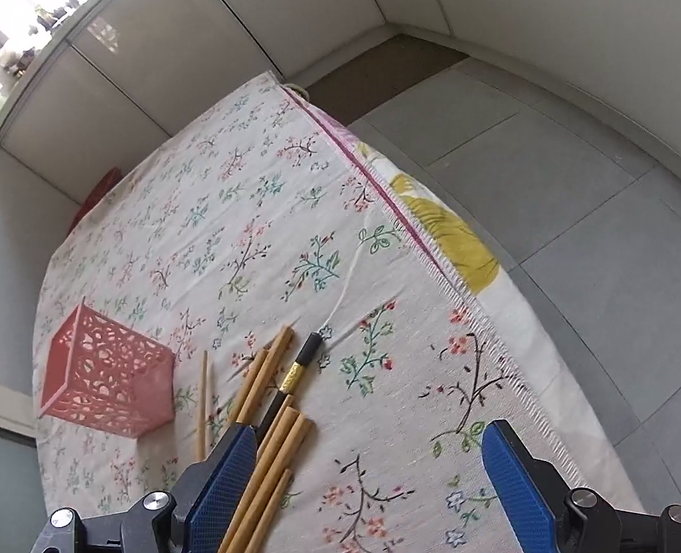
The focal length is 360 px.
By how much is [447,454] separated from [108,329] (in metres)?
0.25

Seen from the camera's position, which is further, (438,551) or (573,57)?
(573,57)

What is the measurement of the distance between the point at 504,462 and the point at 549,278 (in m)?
0.46

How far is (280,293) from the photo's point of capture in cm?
25.0

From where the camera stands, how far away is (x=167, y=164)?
0.52 meters

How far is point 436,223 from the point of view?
0.695ft

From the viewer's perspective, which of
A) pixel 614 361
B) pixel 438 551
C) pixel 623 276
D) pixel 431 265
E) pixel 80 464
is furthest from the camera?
pixel 623 276

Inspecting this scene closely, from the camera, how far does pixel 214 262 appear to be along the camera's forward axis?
1.032ft

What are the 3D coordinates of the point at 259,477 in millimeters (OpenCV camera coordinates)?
(-50, 114, 183)

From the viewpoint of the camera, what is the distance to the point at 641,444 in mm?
296

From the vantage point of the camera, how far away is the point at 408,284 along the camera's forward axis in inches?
7.86

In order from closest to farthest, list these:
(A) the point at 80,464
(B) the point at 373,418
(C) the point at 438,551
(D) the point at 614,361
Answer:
1. (C) the point at 438,551
2. (B) the point at 373,418
3. (A) the point at 80,464
4. (D) the point at 614,361

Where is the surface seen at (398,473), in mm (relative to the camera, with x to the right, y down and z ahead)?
(27, 93, 152)

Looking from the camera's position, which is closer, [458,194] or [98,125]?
[458,194]

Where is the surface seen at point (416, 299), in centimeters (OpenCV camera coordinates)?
(4.1, 1.2, 19.3)

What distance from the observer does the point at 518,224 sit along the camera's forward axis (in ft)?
1.73

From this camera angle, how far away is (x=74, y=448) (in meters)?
0.32

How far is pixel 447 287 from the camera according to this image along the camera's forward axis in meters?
0.18

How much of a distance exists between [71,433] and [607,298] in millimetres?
743

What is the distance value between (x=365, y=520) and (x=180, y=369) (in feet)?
0.64

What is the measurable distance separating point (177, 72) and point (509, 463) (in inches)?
46.75

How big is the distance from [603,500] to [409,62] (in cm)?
112.9

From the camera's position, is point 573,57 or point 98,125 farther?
point 98,125
